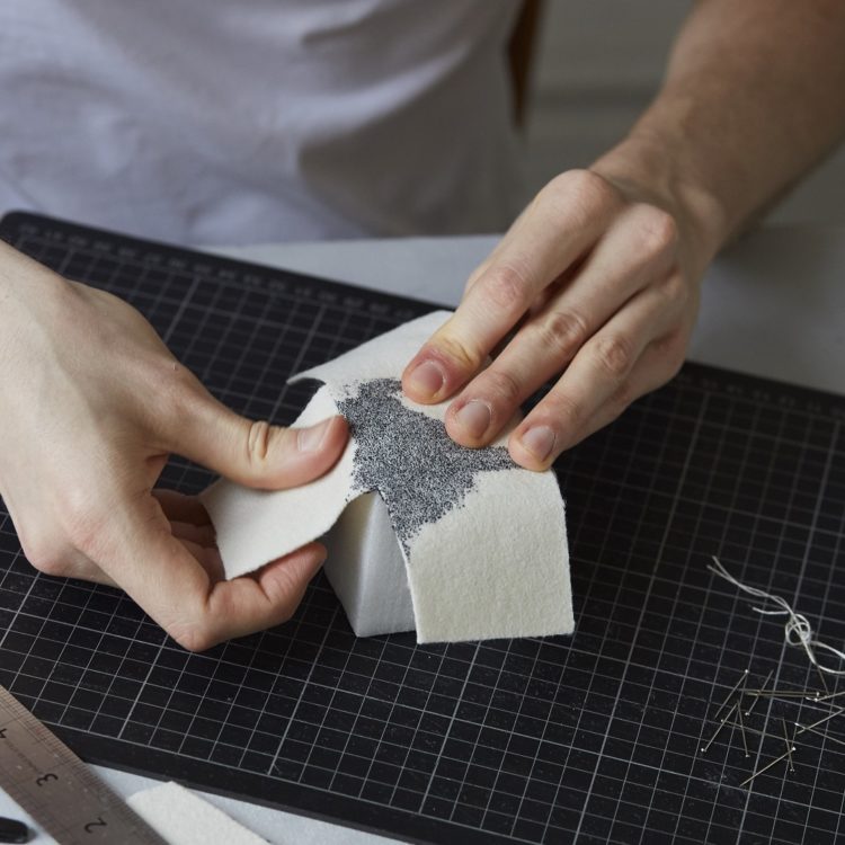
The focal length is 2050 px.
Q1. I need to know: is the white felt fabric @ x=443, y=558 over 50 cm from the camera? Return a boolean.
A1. True

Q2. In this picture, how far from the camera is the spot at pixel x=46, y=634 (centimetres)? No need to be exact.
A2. Somewhere near 70 cm.

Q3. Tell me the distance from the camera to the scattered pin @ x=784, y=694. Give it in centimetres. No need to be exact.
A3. Close to 70 cm.

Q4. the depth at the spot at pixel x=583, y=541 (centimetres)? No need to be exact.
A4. Close to 75 cm.

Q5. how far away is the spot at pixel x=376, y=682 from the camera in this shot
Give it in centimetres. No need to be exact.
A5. It's roughly 69 cm from the lens.

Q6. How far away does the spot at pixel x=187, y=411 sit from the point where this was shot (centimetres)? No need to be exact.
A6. About 68 cm.

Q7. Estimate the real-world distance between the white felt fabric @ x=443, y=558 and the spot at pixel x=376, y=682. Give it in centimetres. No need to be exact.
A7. 5 cm or so.

